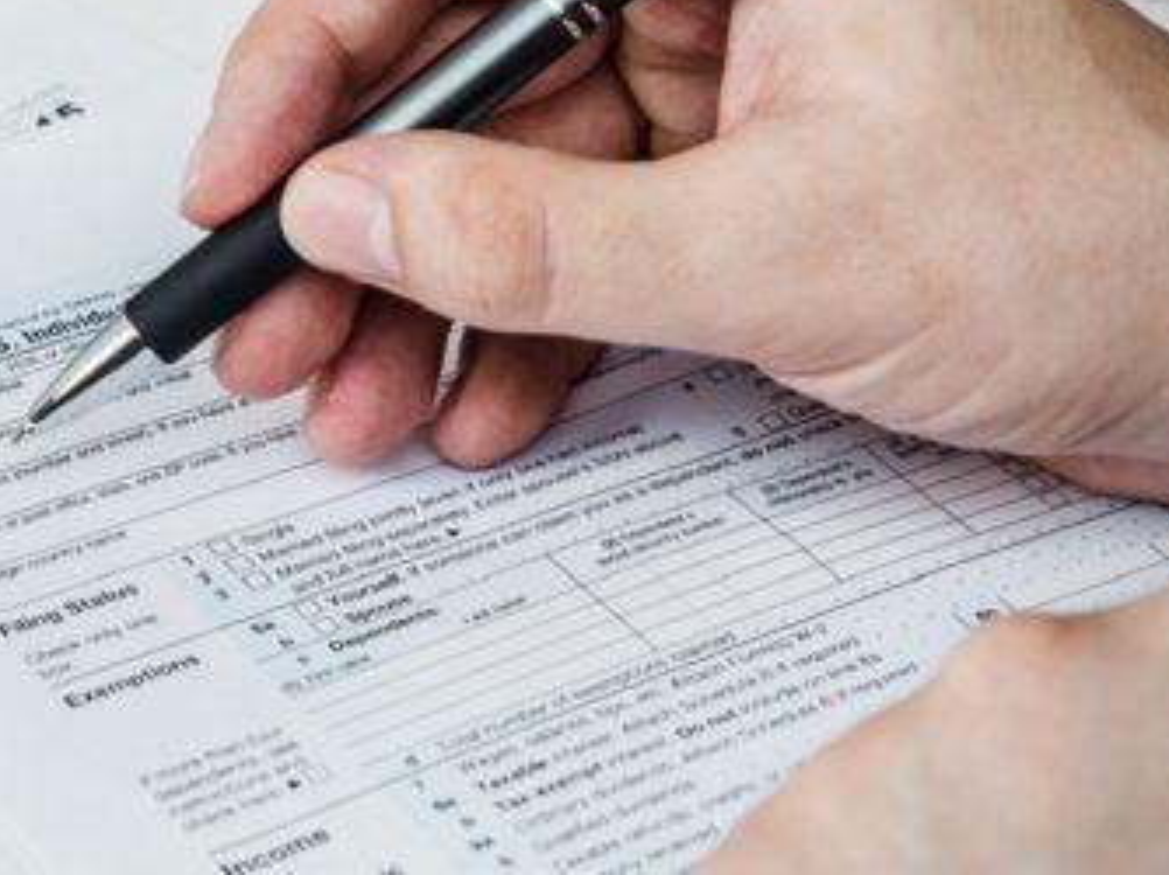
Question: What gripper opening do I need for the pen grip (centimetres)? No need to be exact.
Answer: About 1 centimeter.

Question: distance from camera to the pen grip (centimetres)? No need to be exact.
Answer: About 48 centimeters.

